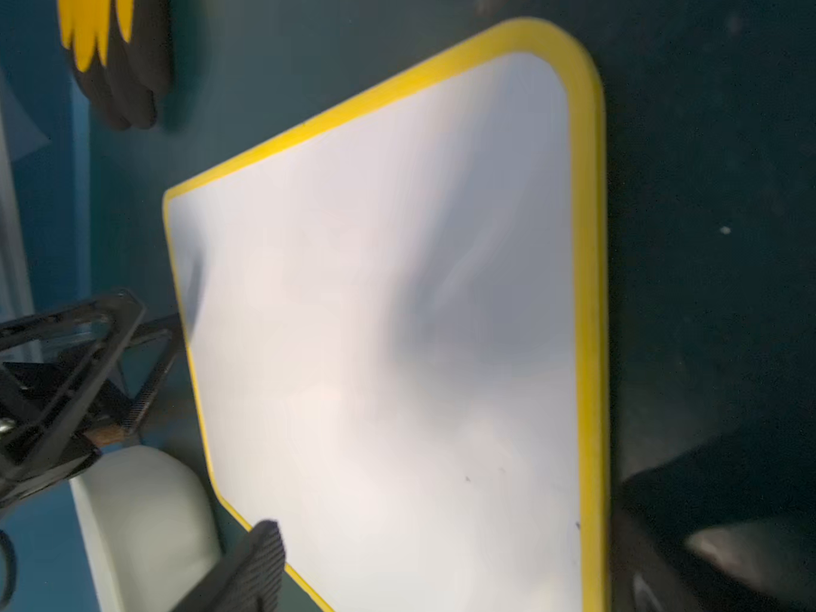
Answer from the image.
Is the whiteboard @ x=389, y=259 located on the left relative to the gripper in this image? Write 1 for yes and 0 for no.
1
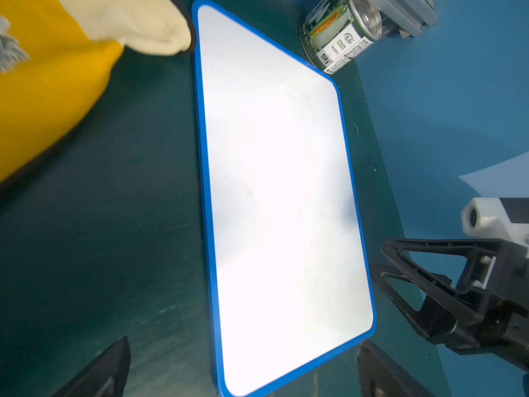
Is the tin can located on the left relative to the gripper in this image? Write 1 for yes and 0 for no.
0
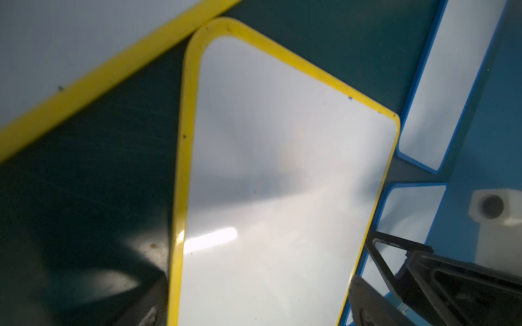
Is the blue-edged whiteboard @ x=410, y=203 located on the left relative to the gripper in this image? Write 1 for yes and 0 for no.
0
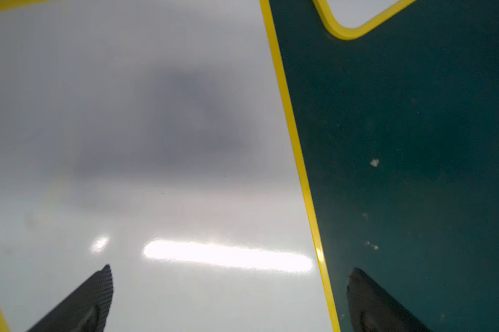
Is the whiteboard @ x=93, y=103 located on the left relative to the gripper in this image? Write 1 for yes and 0 for no.
1
